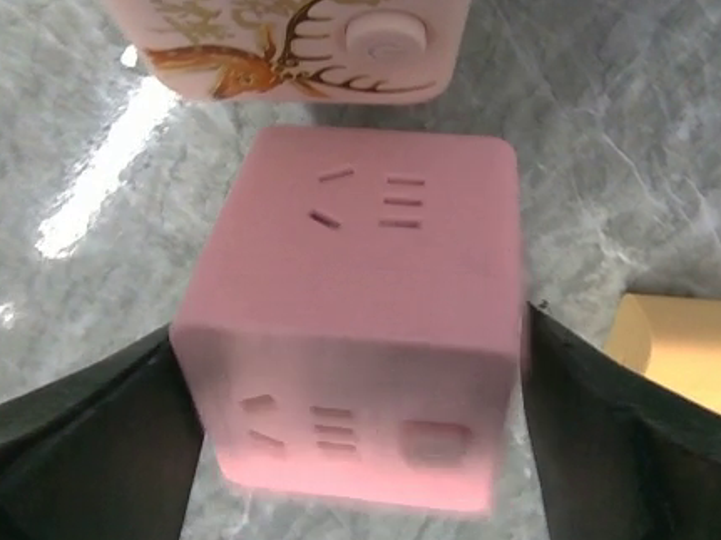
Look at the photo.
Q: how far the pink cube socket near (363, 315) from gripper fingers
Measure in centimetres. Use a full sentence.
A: The separation between the fingertips and the pink cube socket near (363, 315) measures 4.1 cm.
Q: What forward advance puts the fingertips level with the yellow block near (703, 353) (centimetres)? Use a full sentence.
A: Along the gripper's pointing direction, the yellow block near (703, 353) lies ahead of the fingertips by 1.2 cm.
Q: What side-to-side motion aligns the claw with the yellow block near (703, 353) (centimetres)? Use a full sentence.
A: Lining my fingers up with the yellow block near (703, 353) takes a sideways move of 9.2 cm to the right.
